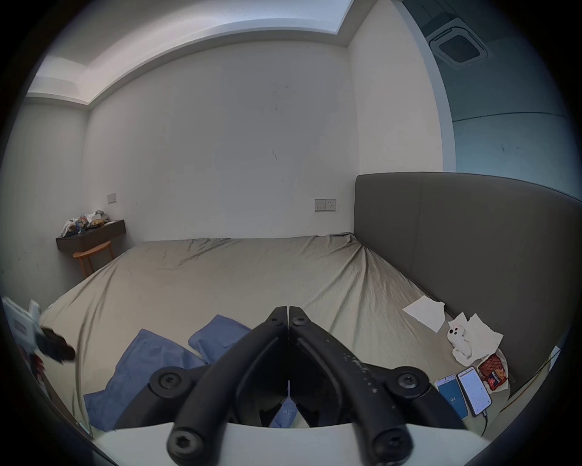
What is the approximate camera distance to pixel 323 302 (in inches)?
23.62

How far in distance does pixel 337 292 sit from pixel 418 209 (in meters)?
0.496

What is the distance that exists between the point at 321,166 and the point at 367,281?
0.922 m

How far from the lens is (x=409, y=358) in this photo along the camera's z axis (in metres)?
0.314

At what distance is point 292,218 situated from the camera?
135.3 cm

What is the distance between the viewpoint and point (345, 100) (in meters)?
1.111

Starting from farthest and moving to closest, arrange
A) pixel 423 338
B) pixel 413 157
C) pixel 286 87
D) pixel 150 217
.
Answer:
pixel 150 217, pixel 286 87, pixel 413 157, pixel 423 338

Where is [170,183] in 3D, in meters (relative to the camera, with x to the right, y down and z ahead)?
(-1.016, -0.422, 1.186)

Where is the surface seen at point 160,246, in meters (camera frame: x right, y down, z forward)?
(-1.095, 0.110, 1.173)

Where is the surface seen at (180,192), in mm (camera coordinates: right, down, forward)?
(-919, -337, 1218)

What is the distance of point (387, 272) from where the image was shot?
0.770 metres

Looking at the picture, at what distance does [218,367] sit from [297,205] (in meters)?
1.309

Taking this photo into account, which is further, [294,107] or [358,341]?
[294,107]

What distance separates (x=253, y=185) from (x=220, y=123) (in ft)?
1.928

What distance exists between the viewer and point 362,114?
1.066m

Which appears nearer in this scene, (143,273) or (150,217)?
(143,273)

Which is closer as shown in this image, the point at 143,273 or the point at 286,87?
the point at 143,273

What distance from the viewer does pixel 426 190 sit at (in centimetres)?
53.8

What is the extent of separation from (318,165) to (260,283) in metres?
0.969

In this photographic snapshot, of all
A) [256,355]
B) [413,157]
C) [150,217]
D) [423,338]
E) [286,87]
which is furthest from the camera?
[150,217]

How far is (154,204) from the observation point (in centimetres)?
121.6

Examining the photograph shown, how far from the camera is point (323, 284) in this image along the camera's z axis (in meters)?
0.720

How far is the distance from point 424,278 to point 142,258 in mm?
1684
